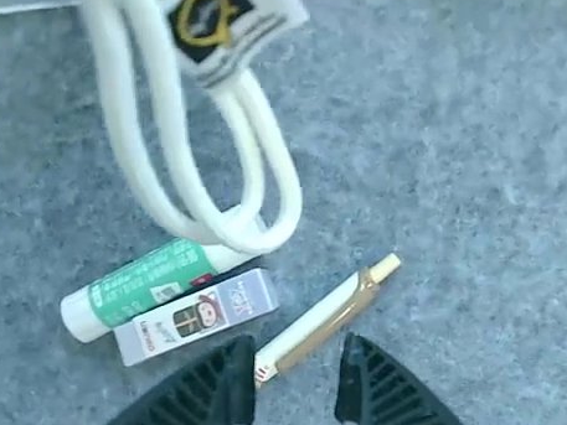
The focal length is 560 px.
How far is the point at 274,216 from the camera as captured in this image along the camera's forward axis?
219mm

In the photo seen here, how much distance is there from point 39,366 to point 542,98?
8.79 inches

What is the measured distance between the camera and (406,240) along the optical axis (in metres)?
0.209

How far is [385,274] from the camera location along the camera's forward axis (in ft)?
0.665

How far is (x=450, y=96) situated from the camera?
213 mm

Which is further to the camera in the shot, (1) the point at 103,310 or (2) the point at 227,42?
(1) the point at 103,310

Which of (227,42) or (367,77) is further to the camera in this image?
(367,77)

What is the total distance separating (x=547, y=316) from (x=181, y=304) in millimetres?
133

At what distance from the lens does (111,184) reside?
233mm

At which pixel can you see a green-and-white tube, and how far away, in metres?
[151, 283], 0.206 metres

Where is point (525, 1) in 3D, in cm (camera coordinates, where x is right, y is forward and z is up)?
(9.0, 21.3, 7.8)

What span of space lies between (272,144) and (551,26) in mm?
130

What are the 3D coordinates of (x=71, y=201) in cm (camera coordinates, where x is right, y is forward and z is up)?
(-8.8, 23.5, 0.4)

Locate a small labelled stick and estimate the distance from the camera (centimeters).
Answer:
(196, 317), 20.5 centimeters

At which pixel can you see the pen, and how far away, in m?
[324,320], 0.204 m

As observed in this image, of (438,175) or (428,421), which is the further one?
(438,175)

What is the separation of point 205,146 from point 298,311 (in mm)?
76

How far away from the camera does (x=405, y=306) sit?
0.206 m

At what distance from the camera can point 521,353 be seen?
7.77 inches

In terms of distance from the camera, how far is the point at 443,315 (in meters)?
0.203
